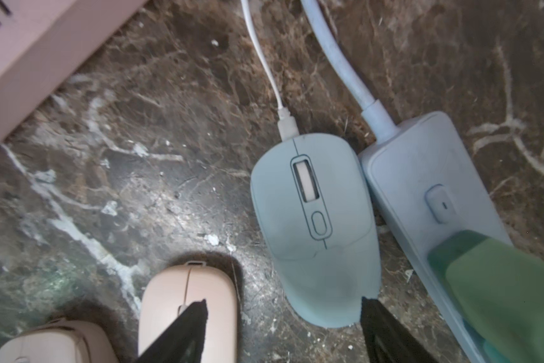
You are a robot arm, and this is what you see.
Input: After rotating the image a quarter turn to the left, would the green charger located at (522, 302) sit above or below the half-hidden blue mouse located at (309, 190)?
A: above
B: below
Output: A
Input: To pass between the green charger located at (522, 302) and the half-hidden blue mouse located at (309, 190) without going around either, which side of the half-hidden blue mouse located at (309, 190) should the fingers skim past, right or left?
A: left
B: right
Output: B
